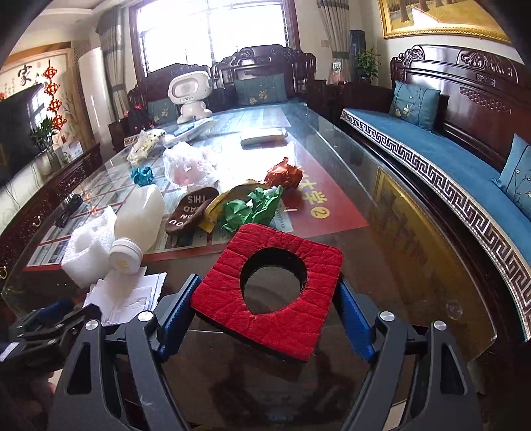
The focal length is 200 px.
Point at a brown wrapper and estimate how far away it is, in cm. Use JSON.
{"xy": [282, 174], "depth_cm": 27.8}
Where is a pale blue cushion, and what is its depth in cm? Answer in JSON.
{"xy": [415, 103], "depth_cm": 93.2}
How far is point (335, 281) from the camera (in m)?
0.097
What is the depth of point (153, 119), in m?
1.837
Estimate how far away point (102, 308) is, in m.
0.139
